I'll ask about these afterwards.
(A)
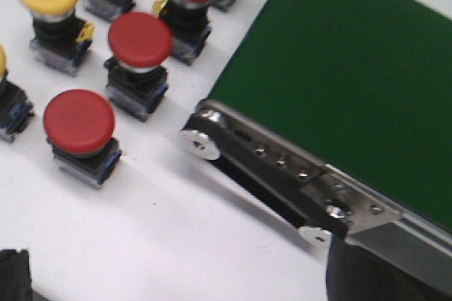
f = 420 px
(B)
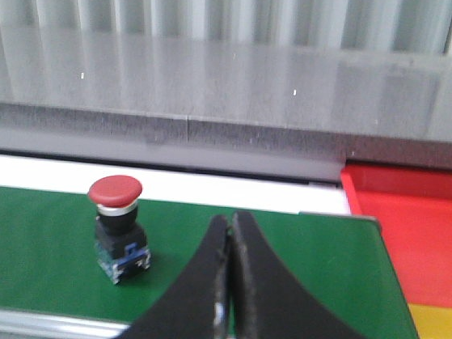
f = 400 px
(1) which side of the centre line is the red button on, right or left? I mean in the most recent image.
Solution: left
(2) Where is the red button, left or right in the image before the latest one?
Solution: left
